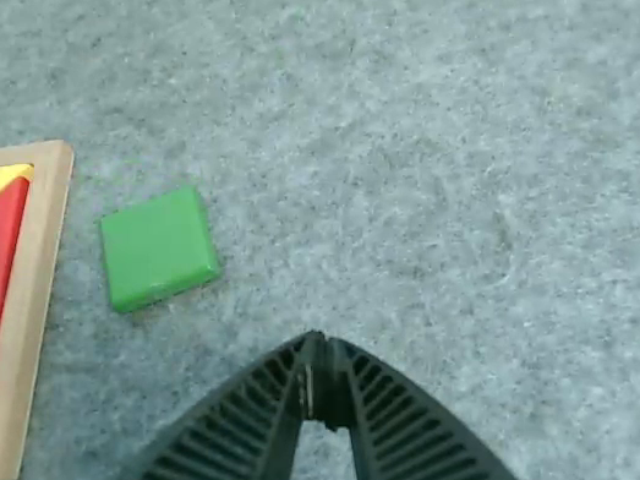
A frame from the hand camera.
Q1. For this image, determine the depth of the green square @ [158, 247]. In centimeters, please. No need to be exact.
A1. Approximately 19 cm.

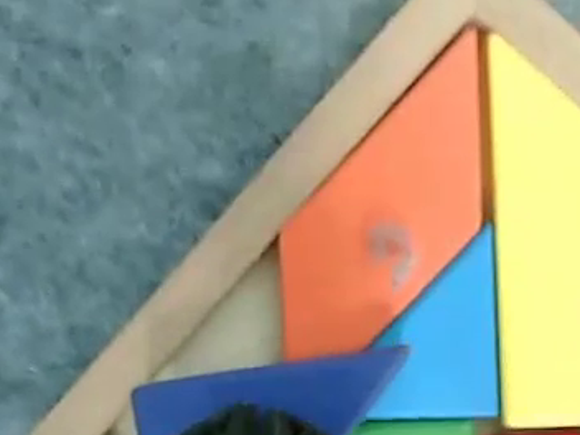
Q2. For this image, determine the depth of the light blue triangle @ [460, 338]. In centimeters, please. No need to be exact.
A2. Approximately 13 cm.

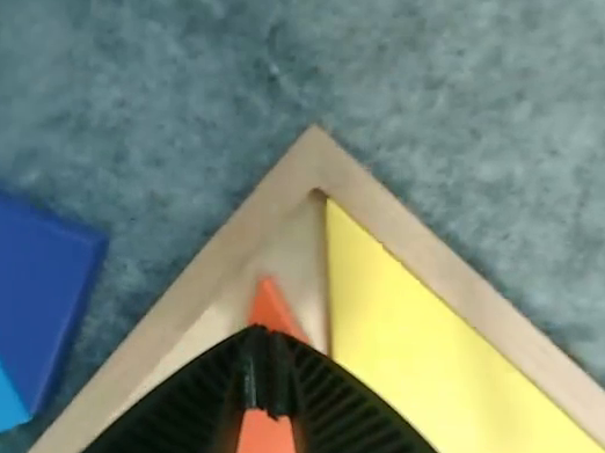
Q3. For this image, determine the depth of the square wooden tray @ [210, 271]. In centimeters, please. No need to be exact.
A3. Approximately 12 cm.

